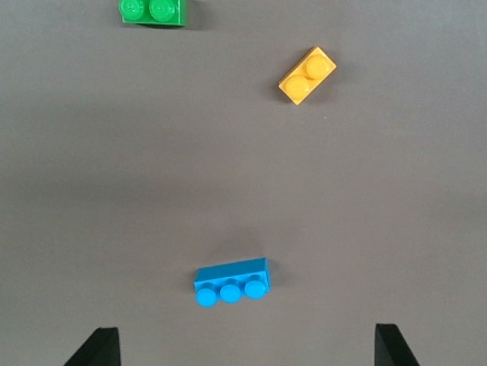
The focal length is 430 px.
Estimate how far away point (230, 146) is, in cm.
54.8
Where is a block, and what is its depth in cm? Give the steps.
Pixel: (316, 65)
Endpoints: (286, 95), (326, 56)
Size in pixels = sqrt((326 - 286)**2 + (95 - 56)**2) = 56 px
True size ~ 6.2 cm
Depth = focal length * true size / size in pixels = 430 * 6.2 / 56 = 47.6 cm
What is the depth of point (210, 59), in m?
0.52
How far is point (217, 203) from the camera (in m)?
0.57
